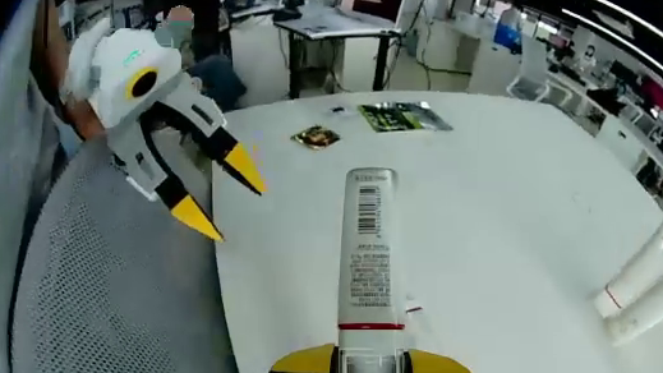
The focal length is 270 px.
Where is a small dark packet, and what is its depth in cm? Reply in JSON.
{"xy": [317, 137], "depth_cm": 40.0}
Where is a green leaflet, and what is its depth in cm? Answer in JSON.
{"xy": [404, 116], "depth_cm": 48.3}
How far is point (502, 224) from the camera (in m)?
0.33
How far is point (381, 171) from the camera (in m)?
0.14
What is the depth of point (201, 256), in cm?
24.0
